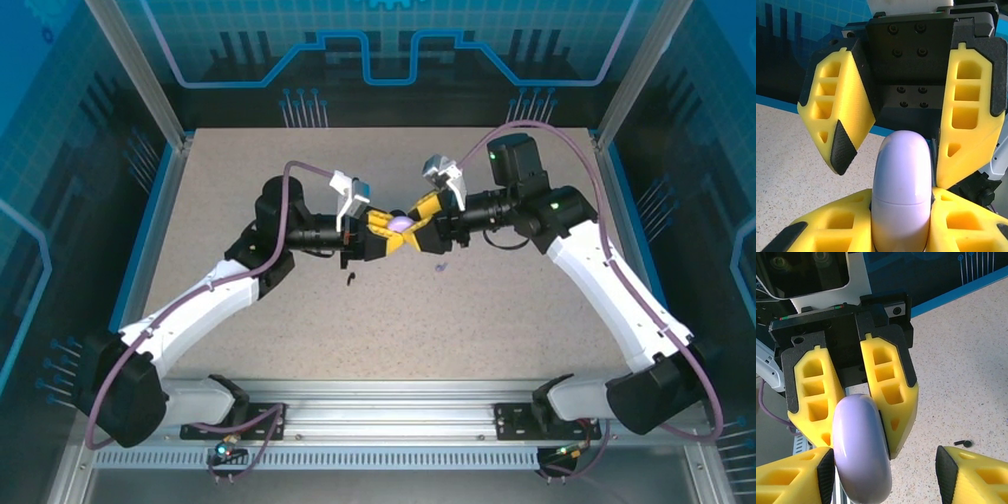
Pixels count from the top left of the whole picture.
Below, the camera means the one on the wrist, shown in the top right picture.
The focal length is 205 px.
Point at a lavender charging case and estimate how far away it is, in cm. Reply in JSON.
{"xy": [902, 189], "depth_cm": 6.2}
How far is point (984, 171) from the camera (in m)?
0.408
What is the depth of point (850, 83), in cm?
11.0
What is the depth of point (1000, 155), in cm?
39.5
